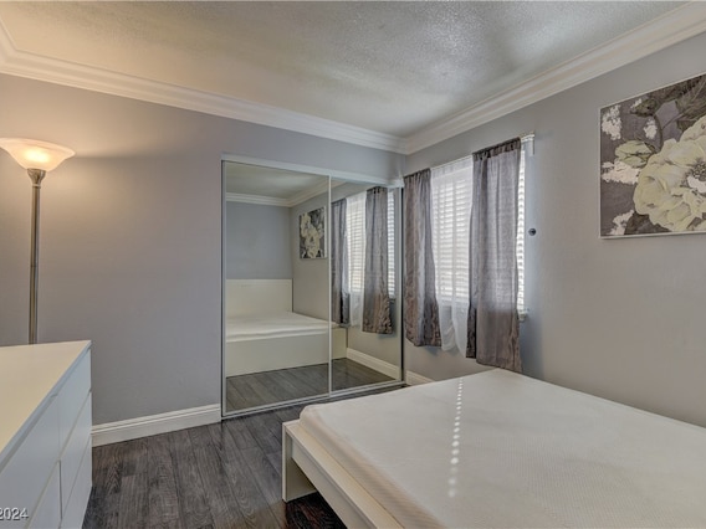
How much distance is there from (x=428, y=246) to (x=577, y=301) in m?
1.38

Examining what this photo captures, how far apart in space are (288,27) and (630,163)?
6.78 feet

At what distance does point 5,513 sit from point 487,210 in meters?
2.86

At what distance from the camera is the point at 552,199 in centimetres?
245

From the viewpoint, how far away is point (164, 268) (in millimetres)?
2680

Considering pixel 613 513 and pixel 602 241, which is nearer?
pixel 613 513

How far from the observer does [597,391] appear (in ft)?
7.32

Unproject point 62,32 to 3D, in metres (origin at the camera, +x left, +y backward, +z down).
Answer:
(1.64, -2.06, -1.31)

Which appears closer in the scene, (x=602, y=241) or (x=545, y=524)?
(x=545, y=524)

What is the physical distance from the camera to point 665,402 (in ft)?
6.33

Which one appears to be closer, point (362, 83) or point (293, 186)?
point (362, 83)

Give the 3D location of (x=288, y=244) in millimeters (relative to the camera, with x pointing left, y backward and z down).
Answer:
(599, -3391, -192)

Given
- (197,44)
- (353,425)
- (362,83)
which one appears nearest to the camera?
(353,425)

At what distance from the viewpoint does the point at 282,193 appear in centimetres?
330

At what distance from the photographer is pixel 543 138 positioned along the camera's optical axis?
8.23ft

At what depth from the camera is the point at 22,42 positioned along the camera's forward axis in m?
2.13

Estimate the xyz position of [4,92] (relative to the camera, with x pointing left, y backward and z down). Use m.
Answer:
(2.15, -2.25, -1.06)

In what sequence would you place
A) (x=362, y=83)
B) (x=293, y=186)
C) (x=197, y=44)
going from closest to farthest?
(x=197, y=44) < (x=362, y=83) < (x=293, y=186)

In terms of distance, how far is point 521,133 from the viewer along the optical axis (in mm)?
2661

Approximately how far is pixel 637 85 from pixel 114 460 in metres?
3.86

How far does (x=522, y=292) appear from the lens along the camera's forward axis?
2.66 metres

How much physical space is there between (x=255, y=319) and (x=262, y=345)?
0.94 ft

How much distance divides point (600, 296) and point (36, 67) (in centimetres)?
379
